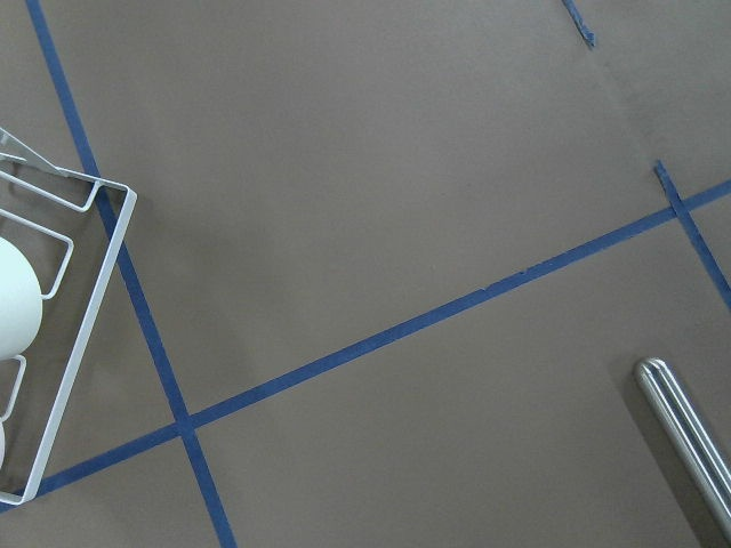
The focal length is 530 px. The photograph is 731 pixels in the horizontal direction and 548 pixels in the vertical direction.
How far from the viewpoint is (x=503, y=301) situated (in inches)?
15.42

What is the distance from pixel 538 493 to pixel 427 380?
0.108 meters

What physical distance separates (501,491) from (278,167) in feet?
0.937

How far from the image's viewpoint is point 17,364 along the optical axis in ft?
1.227

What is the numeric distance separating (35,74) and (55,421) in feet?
0.875

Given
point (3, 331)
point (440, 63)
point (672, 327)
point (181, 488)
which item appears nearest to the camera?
point (3, 331)

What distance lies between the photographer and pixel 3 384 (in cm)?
37.2

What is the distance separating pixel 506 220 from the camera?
0.402 m

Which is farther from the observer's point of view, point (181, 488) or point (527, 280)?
point (527, 280)

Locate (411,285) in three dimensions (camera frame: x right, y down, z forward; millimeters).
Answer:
(34, 7, 392)

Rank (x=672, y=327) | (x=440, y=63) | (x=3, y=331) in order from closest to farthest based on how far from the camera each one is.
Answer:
(x=3, y=331) → (x=672, y=327) → (x=440, y=63)

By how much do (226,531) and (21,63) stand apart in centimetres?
38.8

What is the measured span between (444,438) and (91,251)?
289mm

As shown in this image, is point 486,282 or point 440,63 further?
point 440,63

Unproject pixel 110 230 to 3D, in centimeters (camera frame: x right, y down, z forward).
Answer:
(-18.9, -3.5, 39.3)

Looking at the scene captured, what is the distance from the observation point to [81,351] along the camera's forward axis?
0.376 meters

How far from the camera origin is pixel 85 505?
0.360 meters

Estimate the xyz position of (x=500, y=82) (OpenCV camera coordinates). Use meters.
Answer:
(0.107, -0.155, 0.423)

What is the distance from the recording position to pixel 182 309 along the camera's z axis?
0.385m

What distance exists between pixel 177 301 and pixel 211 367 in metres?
0.054

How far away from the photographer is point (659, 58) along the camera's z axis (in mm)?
430

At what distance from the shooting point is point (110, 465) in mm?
365

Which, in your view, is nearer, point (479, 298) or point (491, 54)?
point (479, 298)
